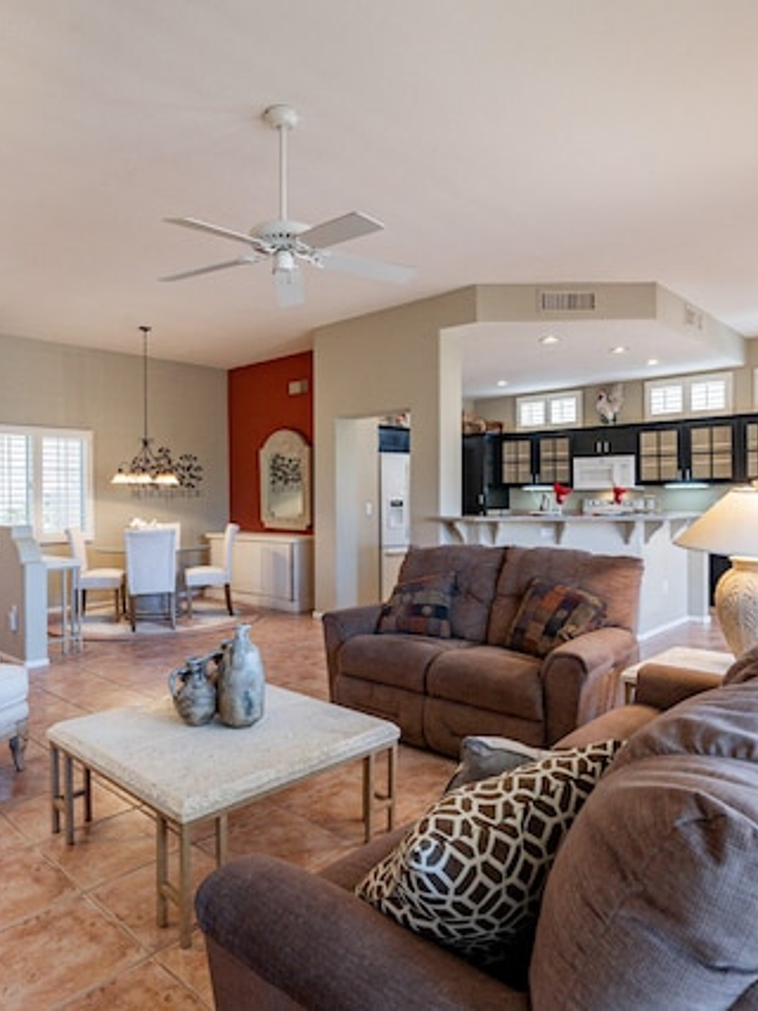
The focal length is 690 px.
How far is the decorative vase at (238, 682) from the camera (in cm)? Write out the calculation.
Opposite edges: (241, 623), (241, 729)
Actual span ≈ 36.2 cm
Span in pixels = 729 - 623 = 106 px
Distance = focal length × actual span / span in pixels = 690 × 36.2 / 106 = 235.6 cm
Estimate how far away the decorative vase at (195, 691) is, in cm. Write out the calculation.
Opposite edges: (193, 657), (193, 726)
Actual span ≈ 23.8 cm
Span in pixels = 726 - 657 = 69 px
Distance = focal length × actual span / span in pixels = 690 × 23.8 / 69 = 238.0 cm
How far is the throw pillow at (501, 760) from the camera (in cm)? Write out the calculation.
Opposite edges: (446, 787), (546, 752)
Actual span ≈ 21.5 cm
Span in pixels = √((546 - 446)² + (787 - 752)²) = 106 px
Distance = focal length × actual span / span in pixels = 690 × 21.5 / 106 = 140.0 cm
